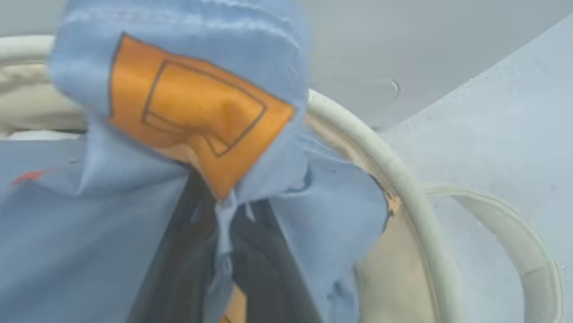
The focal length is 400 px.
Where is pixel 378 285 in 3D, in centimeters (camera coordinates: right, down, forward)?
(5.0, 6.8, 23.8)

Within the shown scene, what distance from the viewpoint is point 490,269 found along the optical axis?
48.5cm

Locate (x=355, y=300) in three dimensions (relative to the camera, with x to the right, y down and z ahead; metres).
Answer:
(0.036, 0.075, 0.231)

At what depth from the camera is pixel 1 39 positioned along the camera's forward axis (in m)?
0.18

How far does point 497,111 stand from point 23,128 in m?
0.56

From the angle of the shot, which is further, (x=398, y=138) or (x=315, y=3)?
(x=398, y=138)

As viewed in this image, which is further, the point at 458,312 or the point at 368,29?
the point at 368,29

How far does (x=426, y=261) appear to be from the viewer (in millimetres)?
220

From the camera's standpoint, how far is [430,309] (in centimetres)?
21.5

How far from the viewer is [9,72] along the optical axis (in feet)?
0.64

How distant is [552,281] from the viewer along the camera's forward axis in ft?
0.90

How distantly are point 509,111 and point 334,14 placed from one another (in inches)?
17.10

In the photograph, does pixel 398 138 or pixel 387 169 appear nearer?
pixel 387 169

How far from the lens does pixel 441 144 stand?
51.8cm

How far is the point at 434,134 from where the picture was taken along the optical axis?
20.44 inches

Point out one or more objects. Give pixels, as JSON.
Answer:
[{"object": "clothes", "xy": [42, 266]}]

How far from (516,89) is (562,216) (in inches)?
7.02

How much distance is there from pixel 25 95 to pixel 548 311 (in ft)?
1.09
